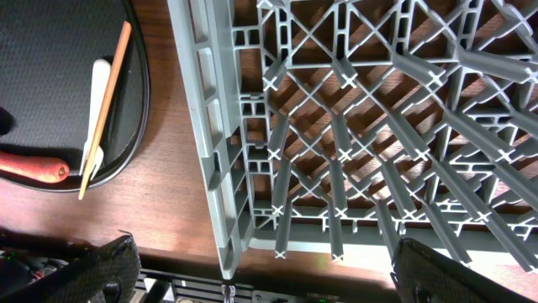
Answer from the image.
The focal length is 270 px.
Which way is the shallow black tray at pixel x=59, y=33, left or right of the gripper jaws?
left
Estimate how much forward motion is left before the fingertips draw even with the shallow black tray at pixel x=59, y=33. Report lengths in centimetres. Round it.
24 centimetres
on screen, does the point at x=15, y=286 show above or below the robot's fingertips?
below
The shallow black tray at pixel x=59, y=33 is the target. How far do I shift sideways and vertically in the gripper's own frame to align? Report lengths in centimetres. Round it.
left 22 centimetres, up 7 centimetres
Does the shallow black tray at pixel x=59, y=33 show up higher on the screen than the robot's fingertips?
yes
